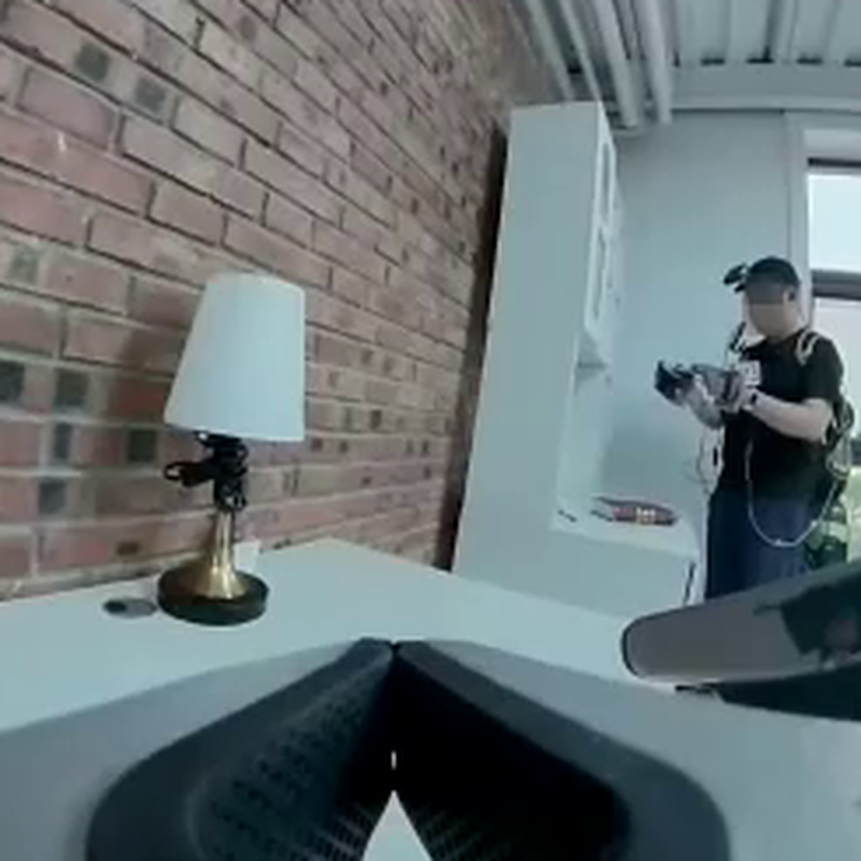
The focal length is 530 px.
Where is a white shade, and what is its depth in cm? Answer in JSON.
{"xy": [236, 386], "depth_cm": 53.4}
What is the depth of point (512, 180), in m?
1.415
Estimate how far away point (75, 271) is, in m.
0.513
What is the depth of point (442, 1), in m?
1.133
